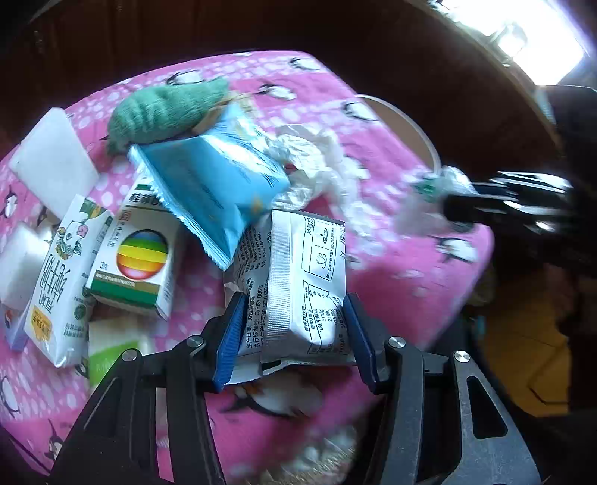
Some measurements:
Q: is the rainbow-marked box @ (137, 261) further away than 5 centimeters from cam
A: Yep.
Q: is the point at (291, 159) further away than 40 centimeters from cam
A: Nope.
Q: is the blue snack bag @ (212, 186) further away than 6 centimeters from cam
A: Yep.
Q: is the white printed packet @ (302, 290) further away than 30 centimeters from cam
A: Nope.
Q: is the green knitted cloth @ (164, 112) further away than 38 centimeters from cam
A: Nope.
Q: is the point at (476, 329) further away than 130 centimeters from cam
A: Nope.
